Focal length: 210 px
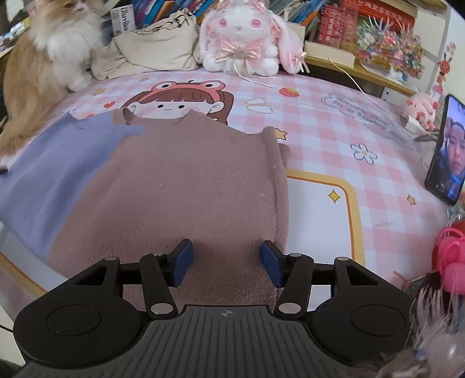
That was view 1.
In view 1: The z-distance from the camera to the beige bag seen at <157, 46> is 42.0cm.
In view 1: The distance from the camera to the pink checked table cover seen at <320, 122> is 29.6cm.
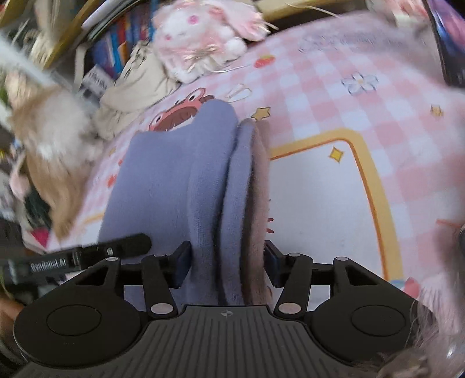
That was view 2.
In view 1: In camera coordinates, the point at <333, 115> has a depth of 31.2cm.
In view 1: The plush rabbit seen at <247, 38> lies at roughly 33.0cm from the camera.
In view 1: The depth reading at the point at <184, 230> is 15.0cm.
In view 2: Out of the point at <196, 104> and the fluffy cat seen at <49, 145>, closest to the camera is the point at <196, 104>.
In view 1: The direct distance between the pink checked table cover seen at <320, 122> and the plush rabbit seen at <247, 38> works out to 21.2cm.
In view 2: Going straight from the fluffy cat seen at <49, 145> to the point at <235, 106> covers 47.3cm.
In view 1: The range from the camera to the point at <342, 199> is 21.0cm.
